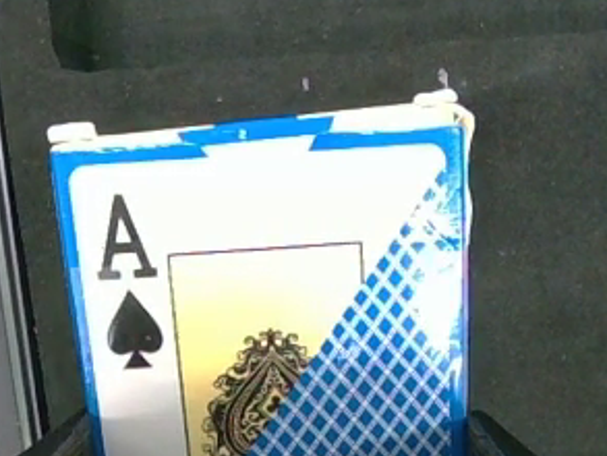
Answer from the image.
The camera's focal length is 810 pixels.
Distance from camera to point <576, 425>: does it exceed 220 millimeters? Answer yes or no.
no
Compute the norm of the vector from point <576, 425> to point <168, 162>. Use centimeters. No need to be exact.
9 centimeters
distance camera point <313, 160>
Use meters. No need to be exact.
0.13 meters
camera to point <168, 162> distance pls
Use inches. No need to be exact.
5 inches
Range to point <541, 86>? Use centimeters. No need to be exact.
14 centimeters
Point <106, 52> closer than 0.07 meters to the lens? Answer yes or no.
no
